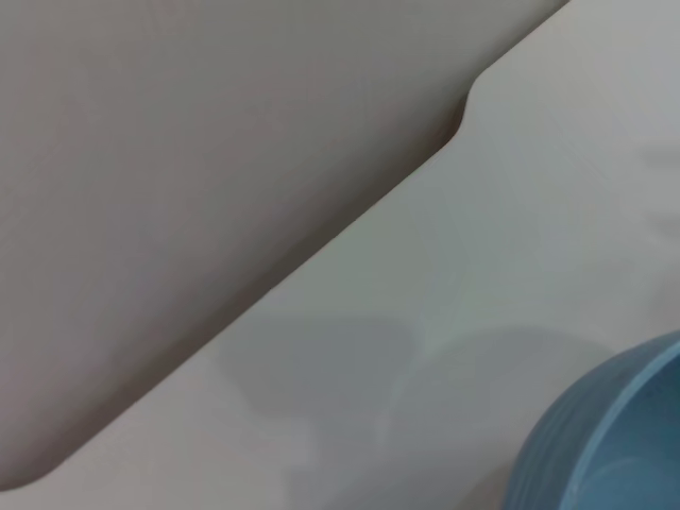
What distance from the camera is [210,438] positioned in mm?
339

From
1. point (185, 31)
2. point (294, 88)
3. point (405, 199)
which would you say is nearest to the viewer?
point (185, 31)

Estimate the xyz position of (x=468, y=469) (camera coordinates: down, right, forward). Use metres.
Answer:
(0.103, 0.066, 0.318)

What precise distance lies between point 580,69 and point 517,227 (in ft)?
0.436

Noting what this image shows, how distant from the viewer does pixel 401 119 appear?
413 millimetres

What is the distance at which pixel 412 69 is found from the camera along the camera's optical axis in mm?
386

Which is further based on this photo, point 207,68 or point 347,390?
point 347,390

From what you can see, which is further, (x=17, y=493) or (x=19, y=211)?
(x=17, y=493)

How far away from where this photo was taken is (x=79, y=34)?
225 millimetres

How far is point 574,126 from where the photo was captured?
1.352ft

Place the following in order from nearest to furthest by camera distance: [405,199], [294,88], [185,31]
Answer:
[185,31] < [294,88] < [405,199]

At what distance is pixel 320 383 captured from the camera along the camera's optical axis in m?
0.347

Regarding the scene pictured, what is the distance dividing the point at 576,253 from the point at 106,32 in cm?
26.9

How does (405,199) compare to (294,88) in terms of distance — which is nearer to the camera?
(294,88)

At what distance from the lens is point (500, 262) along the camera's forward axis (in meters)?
0.370

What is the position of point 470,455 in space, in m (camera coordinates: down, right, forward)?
(0.097, 0.068, 0.321)

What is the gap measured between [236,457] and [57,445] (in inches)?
4.59

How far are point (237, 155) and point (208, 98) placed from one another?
0.142ft

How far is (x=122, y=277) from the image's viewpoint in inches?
12.71

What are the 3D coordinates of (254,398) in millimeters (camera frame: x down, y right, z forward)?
(76, -42, 346)

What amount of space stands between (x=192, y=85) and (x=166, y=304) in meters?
0.137

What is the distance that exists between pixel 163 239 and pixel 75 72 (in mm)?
108

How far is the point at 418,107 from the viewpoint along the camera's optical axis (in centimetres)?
41.8
